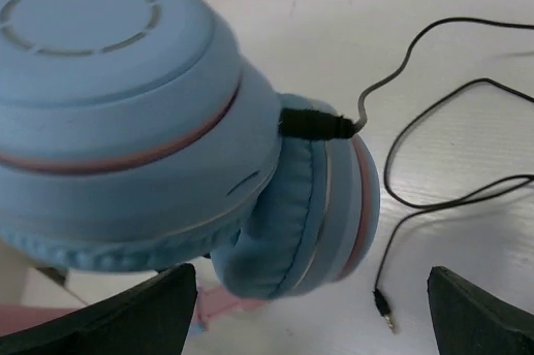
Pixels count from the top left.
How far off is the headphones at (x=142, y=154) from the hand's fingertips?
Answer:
The headphones at (x=142, y=154) is 7.9 cm away.
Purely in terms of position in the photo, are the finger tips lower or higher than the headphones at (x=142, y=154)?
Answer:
The finger tips are lower in the photo.
